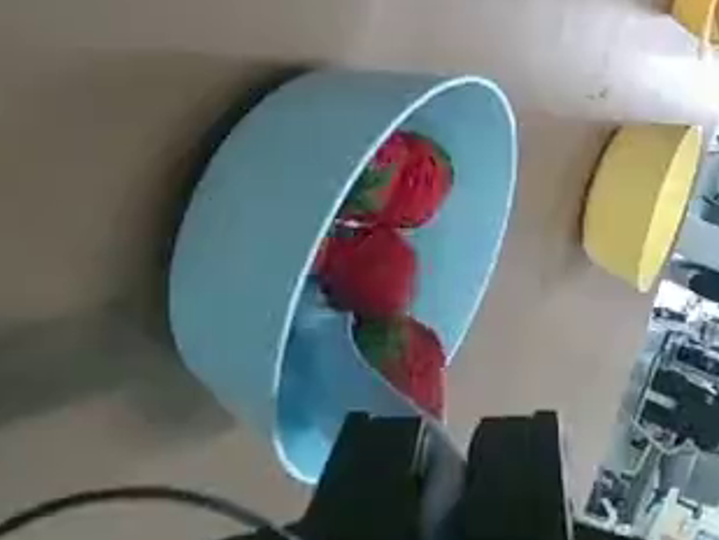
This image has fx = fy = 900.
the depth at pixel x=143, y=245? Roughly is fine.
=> 9 inches
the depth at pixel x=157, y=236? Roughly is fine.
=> 9 inches
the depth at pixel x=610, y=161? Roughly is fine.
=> 22 inches
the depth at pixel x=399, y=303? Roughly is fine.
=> 11 inches
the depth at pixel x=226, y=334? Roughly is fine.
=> 8 inches
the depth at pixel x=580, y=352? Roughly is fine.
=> 29 inches
